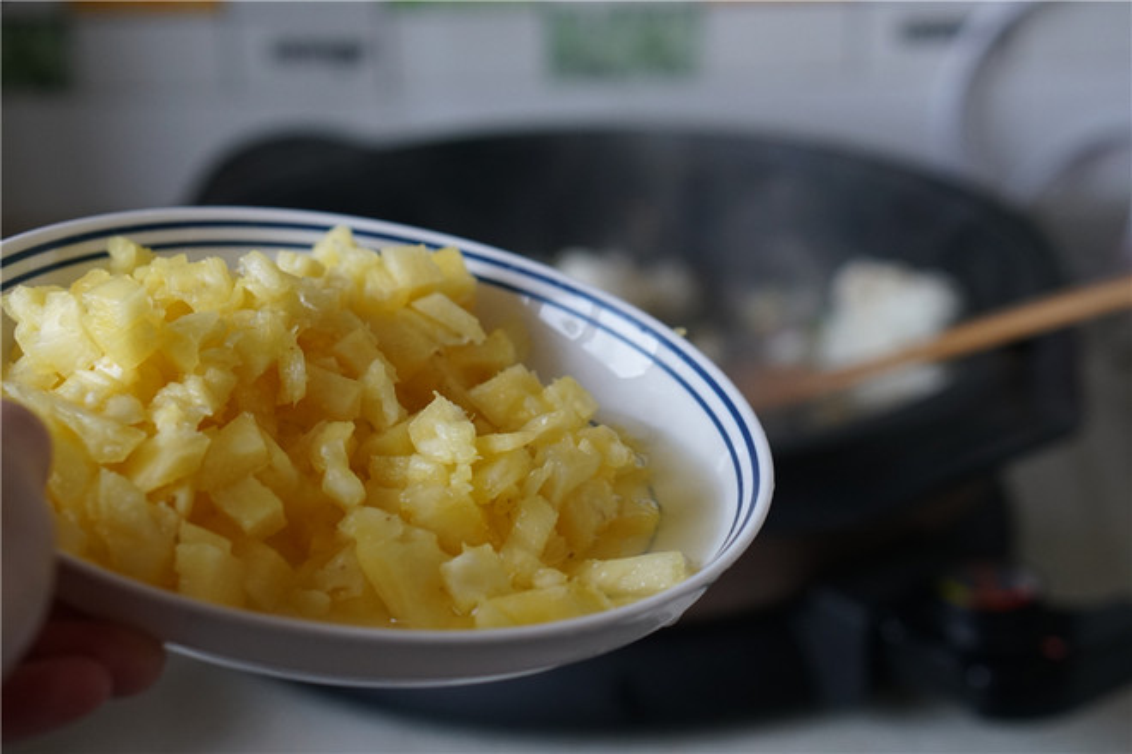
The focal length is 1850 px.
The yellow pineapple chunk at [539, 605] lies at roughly 350 millimeters from the camera.
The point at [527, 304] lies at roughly 415 millimeters from the camera.
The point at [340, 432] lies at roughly 366 millimeters from the camera.
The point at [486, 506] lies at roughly 372 millimeters from the camera.
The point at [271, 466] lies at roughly 360 millimeters from the camera.
